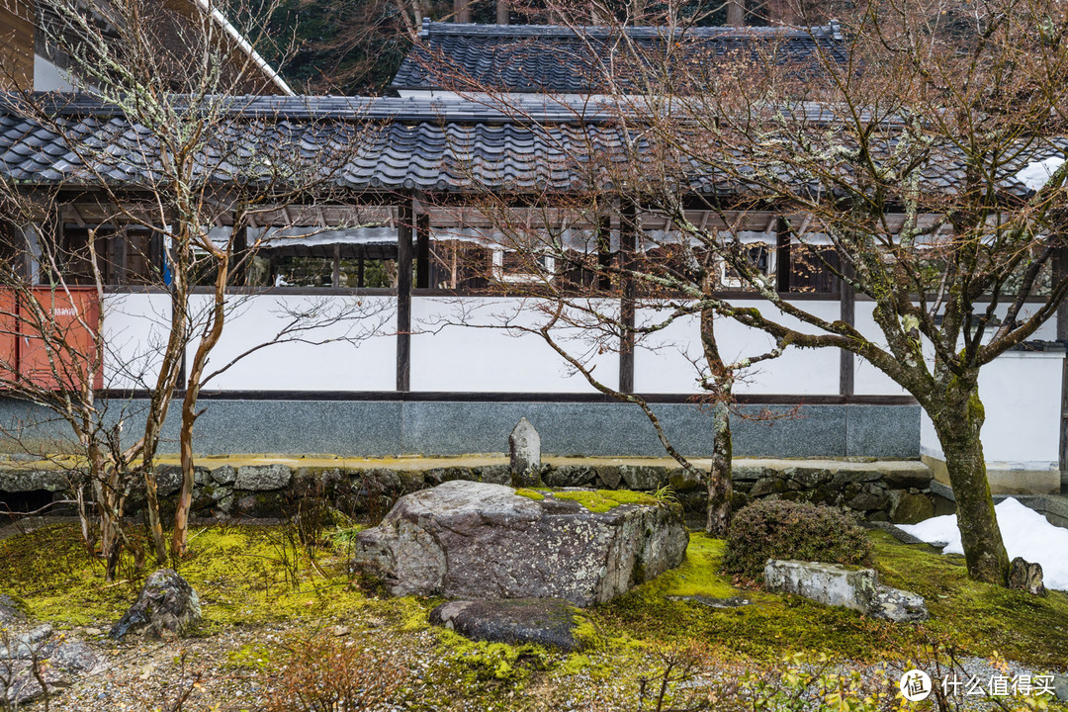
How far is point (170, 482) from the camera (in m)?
7.855
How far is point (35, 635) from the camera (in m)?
4.551
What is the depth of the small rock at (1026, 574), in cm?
593.4
